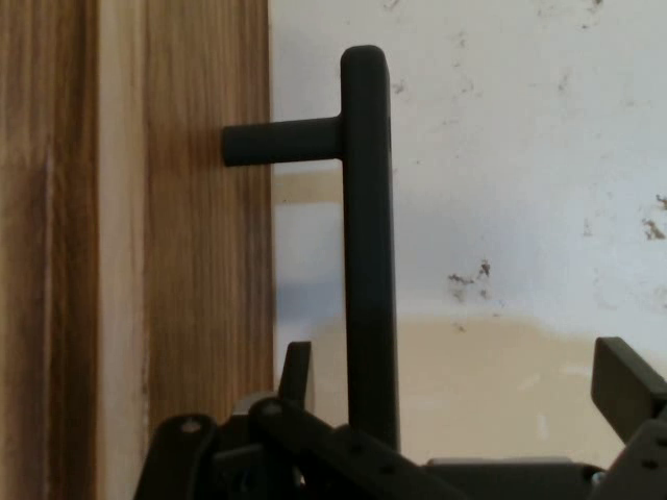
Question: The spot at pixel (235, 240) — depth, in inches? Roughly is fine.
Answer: Looks like 9 in.

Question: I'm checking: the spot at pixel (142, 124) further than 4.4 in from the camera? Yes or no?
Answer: Yes.

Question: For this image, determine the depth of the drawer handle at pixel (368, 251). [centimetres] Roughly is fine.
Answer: Around 19 cm.

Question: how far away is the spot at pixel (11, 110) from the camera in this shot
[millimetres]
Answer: Depth: 147 mm.

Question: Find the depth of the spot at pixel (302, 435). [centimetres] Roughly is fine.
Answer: I'd say 12 cm.

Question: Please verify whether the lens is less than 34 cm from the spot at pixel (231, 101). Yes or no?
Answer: Yes.

